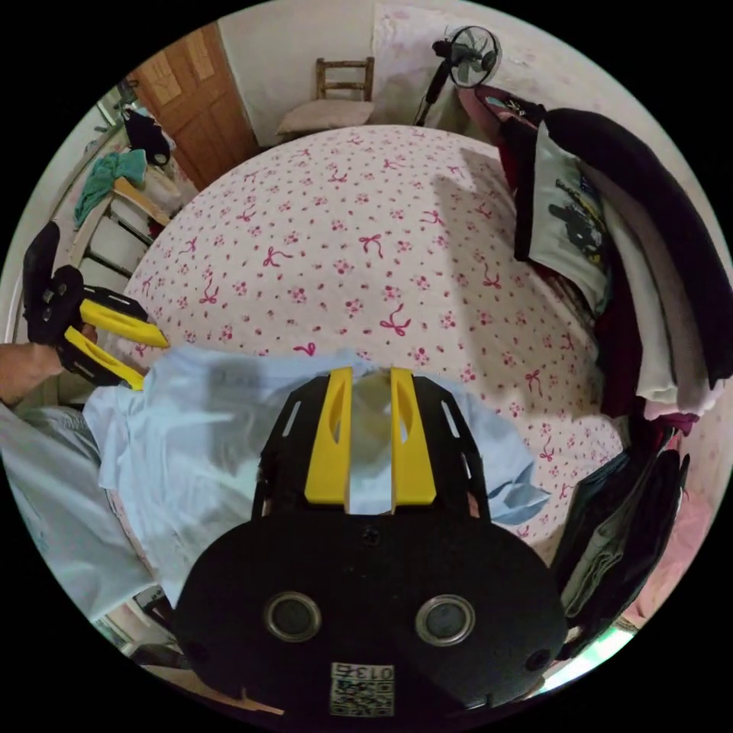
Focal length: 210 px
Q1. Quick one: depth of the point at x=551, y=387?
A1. about 20.8 centimetres

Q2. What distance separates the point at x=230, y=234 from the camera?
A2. about 20.8 centimetres

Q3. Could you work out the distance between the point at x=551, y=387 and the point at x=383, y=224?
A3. about 28.5 centimetres

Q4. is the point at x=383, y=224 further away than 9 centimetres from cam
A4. yes

